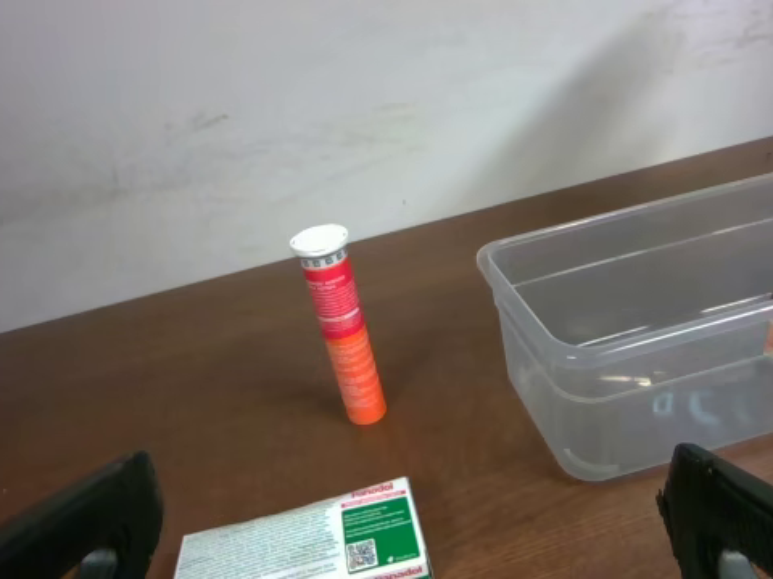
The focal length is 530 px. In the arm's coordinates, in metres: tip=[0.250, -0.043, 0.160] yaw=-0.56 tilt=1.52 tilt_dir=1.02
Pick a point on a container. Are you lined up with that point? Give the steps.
Container: at (638, 306)
Going straight down, the gripper lands: below the picture
Offset right in the picture: about 0.141 m
Offset up in the picture: about 0.266 m
Picture right, in the arm's axes = (cos(yaw), sin(yaw)) = (cos(-0.56), sin(-0.56)) = (0.847, -0.531)
Picture up, in the arm's axes = (-sin(yaw), cos(yaw)) = (0.531, 0.847)
Move = offset right * picture right + offset up * picture up = 0.141 * (0.847, -0.531) + 0.266 * (0.531, 0.847) = (0.261, 0.150) m
Target = tip + move = (0.250, -0.043) + (0.261, 0.150) = (0.511, 0.107) m
Length of the move = sqrt(0.261^2 + 0.150^2) = 0.301 m
Lined up (within 0.02 m)? 0.301 >= 0.02, so no
